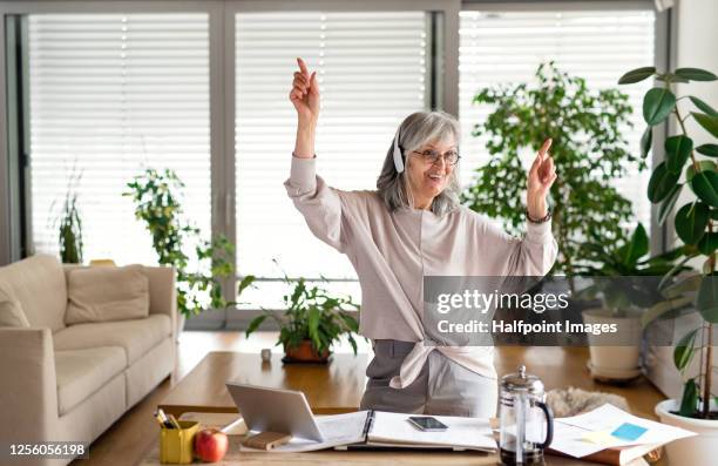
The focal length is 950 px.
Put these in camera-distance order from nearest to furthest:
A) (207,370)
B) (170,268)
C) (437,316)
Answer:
1. (437,316)
2. (207,370)
3. (170,268)

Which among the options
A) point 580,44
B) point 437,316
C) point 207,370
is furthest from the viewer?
point 580,44

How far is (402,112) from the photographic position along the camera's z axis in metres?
6.88

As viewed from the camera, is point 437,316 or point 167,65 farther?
point 167,65

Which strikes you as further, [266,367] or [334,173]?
[334,173]

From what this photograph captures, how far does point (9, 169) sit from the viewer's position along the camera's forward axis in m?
6.95

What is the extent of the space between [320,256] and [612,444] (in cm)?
488

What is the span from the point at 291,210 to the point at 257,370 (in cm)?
263

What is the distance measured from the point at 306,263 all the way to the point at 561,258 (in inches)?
71.9

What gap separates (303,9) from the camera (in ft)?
22.3

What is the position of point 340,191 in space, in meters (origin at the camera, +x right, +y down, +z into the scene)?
(-0.05, -0.12, 2.65)

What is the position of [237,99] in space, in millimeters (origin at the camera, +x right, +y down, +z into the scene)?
(-886, -976, 6906)

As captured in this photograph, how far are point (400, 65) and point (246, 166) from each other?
4.38ft

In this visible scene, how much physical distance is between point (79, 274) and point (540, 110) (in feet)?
9.83

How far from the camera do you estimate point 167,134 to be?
6957 millimetres

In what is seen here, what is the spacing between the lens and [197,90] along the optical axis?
6.92 m

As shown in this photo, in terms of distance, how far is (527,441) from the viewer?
2.05 meters

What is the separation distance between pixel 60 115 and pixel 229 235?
1.54 metres

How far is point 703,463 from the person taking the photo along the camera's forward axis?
140 inches

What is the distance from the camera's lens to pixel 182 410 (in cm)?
375

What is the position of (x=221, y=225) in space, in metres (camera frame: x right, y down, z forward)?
(-1.01, -0.05, 6.94)

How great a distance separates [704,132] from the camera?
516cm

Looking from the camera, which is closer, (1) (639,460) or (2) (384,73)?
(1) (639,460)
